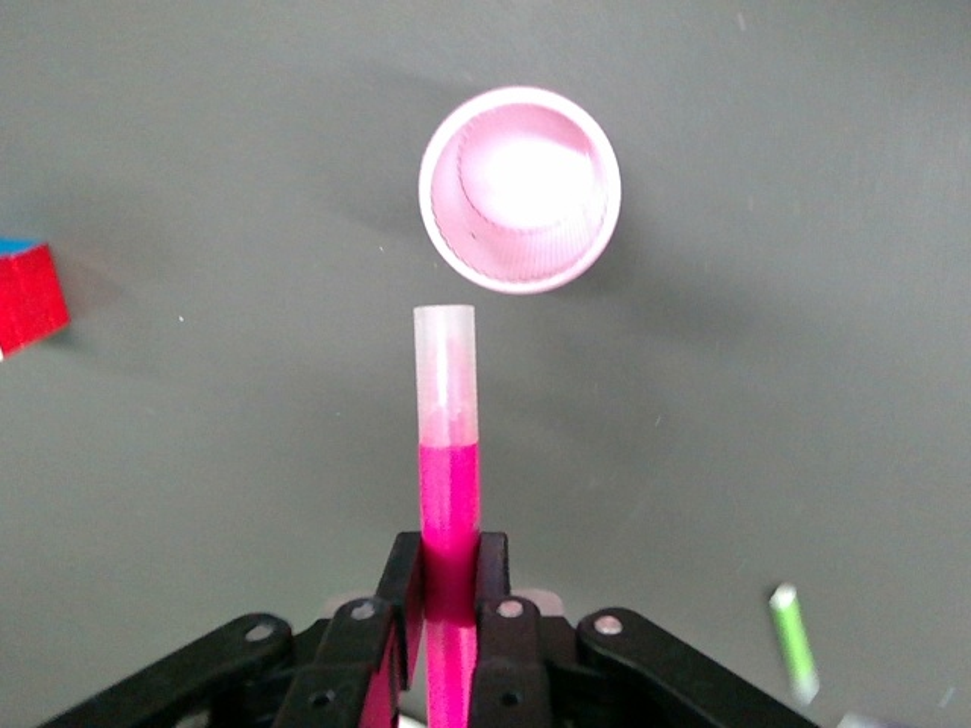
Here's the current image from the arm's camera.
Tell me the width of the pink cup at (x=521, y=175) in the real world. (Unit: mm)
89 mm
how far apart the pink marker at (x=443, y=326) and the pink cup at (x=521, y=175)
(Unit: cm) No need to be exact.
23 cm
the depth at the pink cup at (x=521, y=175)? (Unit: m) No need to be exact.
0.35 m
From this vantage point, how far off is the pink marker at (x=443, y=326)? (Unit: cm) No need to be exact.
14 cm
